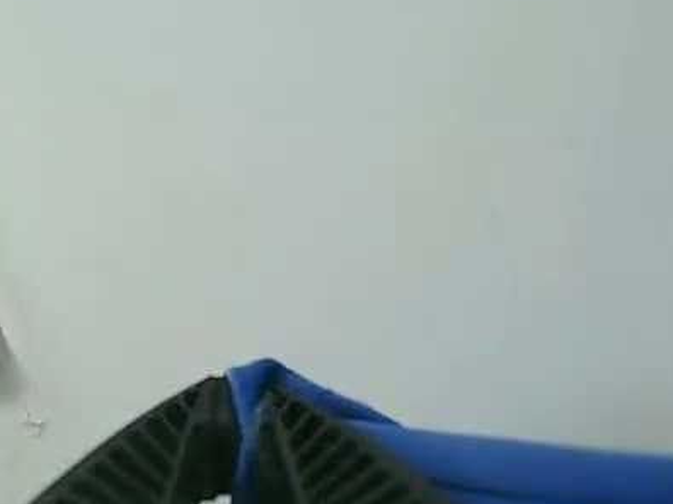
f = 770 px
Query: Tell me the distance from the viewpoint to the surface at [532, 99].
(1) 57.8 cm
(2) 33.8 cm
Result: (2) 33.8 cm
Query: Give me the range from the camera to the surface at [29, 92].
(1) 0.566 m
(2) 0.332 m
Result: (2) 0.332 m
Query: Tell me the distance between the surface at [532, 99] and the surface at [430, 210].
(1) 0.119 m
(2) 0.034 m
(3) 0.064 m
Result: (3) 0.064 m
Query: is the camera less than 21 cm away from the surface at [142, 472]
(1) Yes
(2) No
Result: (1) Yes
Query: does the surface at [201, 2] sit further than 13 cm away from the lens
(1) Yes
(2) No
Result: (1) Yes
